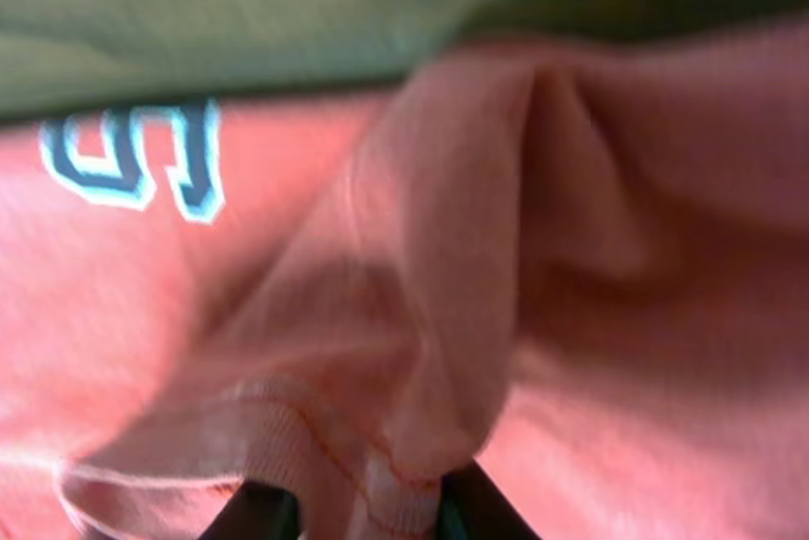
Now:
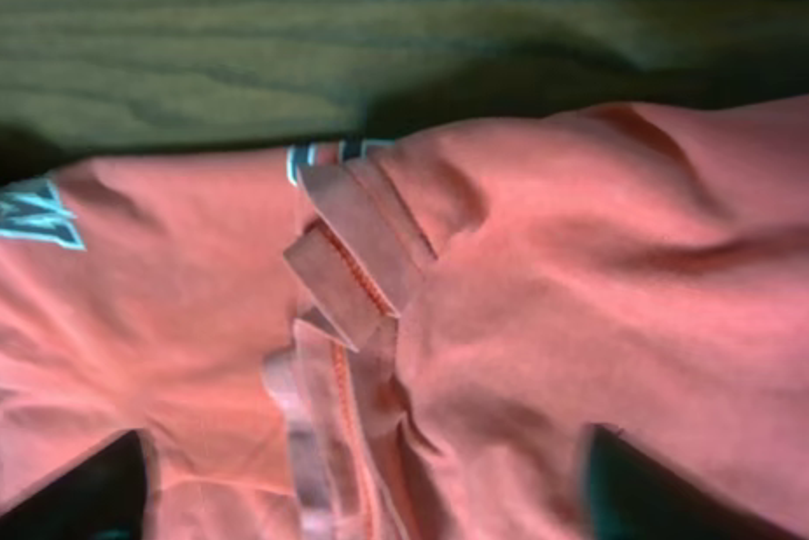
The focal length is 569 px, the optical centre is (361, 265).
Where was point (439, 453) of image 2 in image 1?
hidden
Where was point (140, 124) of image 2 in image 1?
out of view
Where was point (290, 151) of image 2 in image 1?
[53, 127]
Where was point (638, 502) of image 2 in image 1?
on the gripper
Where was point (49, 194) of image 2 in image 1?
out of view
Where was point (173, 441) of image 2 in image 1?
out of view
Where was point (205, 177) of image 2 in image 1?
out of view
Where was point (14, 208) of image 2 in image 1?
out of view
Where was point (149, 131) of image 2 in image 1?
out of view
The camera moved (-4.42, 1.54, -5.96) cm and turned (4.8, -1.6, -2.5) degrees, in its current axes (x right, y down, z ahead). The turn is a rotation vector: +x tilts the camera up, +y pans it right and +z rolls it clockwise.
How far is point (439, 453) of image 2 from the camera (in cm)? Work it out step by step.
In image 1: hidden, so can't triangulate
Estimated depth: about 20.0 cm
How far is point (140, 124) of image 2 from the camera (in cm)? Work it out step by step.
In image 1: out of view, so can't triangulate
Estimated depth: about 23.3 cm
